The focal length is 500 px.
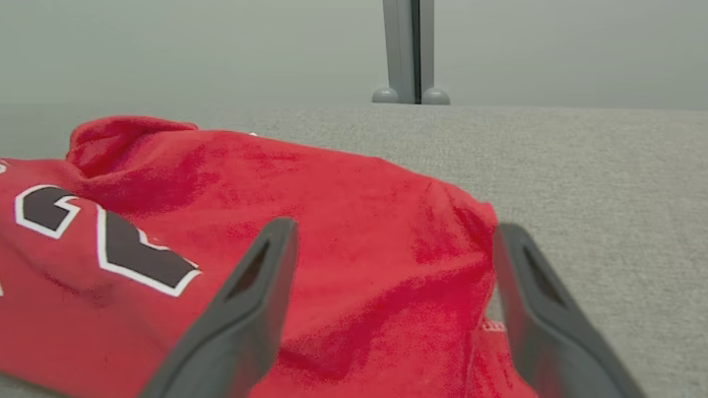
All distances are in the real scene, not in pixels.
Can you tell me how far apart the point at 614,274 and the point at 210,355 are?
8.06 inches

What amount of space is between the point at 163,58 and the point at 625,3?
62.6 cm

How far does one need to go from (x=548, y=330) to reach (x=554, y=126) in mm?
309

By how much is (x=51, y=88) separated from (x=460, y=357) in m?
0.884

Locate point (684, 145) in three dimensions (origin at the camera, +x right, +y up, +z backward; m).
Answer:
(0.219, 0.036, -0.310)

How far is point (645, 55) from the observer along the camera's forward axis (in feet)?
1.886

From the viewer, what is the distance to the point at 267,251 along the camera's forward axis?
9.7 centimetres

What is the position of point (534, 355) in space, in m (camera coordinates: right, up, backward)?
(0.030, -0.026, -0.079)

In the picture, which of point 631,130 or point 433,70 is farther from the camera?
point 433,70

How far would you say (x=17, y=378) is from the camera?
203mm

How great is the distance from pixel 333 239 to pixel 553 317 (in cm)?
16.5

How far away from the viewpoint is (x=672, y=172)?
0.283 metres

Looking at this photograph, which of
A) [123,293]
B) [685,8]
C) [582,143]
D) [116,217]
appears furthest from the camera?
[685,8]

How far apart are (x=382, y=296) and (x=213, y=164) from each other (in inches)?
5.53

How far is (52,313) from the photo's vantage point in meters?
0.192

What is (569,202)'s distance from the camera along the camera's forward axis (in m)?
0.267

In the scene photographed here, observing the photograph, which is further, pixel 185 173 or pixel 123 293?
pixel 185 173

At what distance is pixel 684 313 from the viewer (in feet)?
0.656

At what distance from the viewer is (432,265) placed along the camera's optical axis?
213 millimetres

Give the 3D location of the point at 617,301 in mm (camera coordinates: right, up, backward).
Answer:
(116, -45, -209)

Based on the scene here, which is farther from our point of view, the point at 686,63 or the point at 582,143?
the point at 686,63

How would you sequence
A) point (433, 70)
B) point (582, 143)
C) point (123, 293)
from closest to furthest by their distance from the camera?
point (123, 293), point (582, 143), point (433, 70)

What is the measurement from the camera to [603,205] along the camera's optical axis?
26.1 cm
